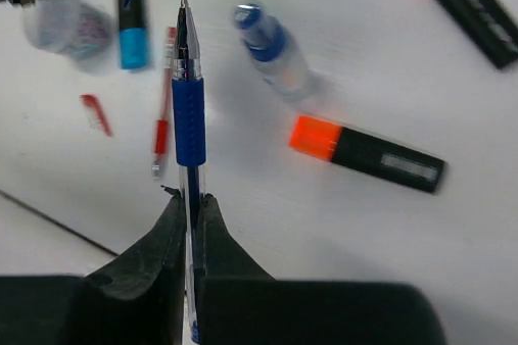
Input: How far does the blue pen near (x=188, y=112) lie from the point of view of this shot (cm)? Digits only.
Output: 13
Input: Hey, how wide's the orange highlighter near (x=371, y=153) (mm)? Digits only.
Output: 25
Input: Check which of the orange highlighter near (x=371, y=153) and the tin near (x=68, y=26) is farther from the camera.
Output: tin
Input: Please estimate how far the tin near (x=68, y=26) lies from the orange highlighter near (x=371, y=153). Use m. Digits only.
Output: 0.26
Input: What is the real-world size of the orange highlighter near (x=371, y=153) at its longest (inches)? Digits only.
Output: 4
